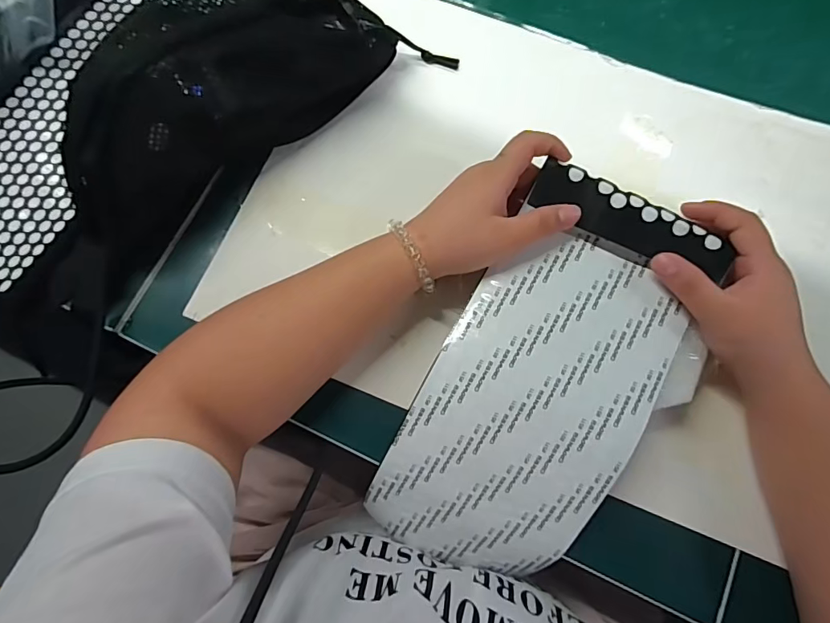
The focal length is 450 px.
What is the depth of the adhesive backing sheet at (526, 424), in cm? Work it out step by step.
Edge pixels: (607, 251), (447, 563)
Actual size ≈ 25.0 cm
Apparent size = √((607 - 447)² + (563 - 251)²) = 351 px
Distance = focal length · actual size / apparent size = 450 · 25.0 / 351 = 32.1 cm
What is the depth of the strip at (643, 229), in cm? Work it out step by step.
Edge pixels: (535, 178), (729, 276)
Actual size ≈ 14.7 cm
Apparent size = √((729 - 535)² + (276 - 178)²) = 217 px
Distance = focal length · actual size / apparent size = 450 · 14.7 / 217 = 30.5 cm
